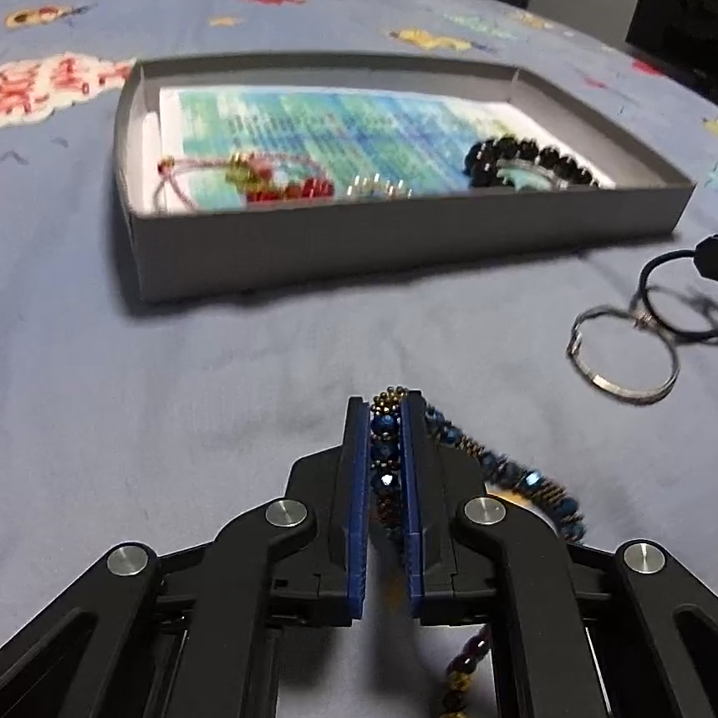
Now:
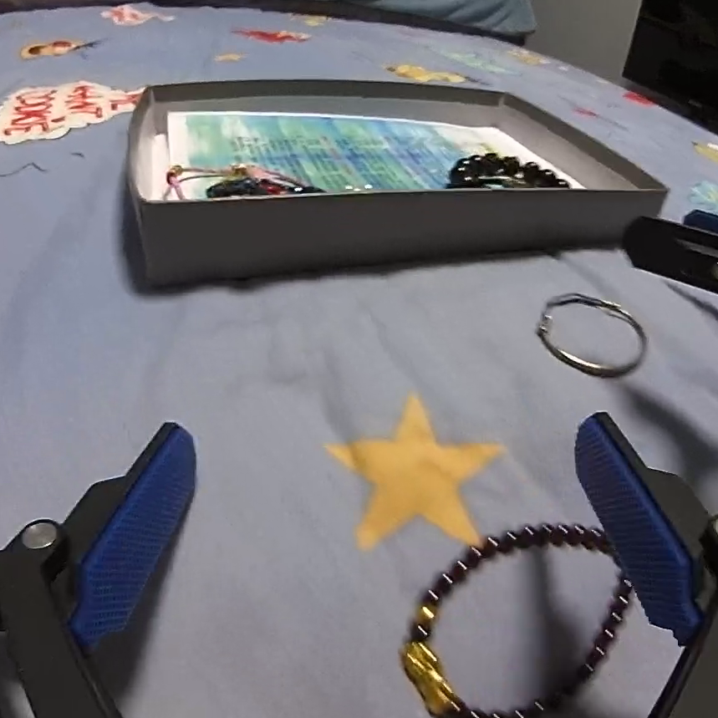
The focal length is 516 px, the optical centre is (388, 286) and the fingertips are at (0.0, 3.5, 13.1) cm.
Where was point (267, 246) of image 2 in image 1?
[275, 259]
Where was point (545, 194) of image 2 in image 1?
[574, 195]
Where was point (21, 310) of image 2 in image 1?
[3, 338]
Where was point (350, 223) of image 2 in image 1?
[367, 231]
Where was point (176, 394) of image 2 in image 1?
[180, 444]
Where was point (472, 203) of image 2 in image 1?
[499, 207]
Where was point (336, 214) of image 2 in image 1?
[352, 223]
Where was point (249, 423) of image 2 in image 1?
[262, 477]
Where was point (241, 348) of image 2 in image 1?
[249, 385]
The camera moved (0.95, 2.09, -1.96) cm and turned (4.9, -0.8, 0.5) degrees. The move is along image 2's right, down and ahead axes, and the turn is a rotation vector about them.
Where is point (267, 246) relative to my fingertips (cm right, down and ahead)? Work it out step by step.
In image 1: (275, 259)
Lens distortion: small
With the camera's turn undone = (275, 259) rotated by (-4.9, 0.8, -0.5) degrees = (283, 304)
Parallax in y = 304 - 246 = 58 px
Pixels from centre = 304 - 286 = 18 px
Depth = (focal length * move down - pixels from centre * move ahead) / parallax = (516 * 2.09 - 18 * (-1.96)) / 58 = (1078.44 - (-35.28)) / 58 = 1113.72 / 58 = 19.2 cm
Right of the camera = (x - centre x) * depth / focal length = (267 - 388) * 19.2 / 516 = -4.5 cm
Down from the camera = (y - centre y) * depth / focal length = (246 - 286) * 19.2 / 516 = -1.5 cm
Offset = (right, down, depth) - fingertips = (-4.5, -1.5, 19.2) - (0.0, 3.5, 13.1) = (-4.5, -5.0, 6.1) cm
Would the fingertips close on that exact spot? no
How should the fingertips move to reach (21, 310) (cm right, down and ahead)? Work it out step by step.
In image 1: (3, 338)
Lens distortion: too large to triangulate
Depth by eye ~ 15.1 cm
Right of the camera ~ -13.2 cm
Down from the camera ~ 0.9 cm
Offset = (right, down, depth) - fingertips = (-13.2, 0.9, 15.1) - (0.0, 3.5, 13.1) = (-13.2, -2.6, 2.0) cm
Would the fingertips close on that exact spot? no
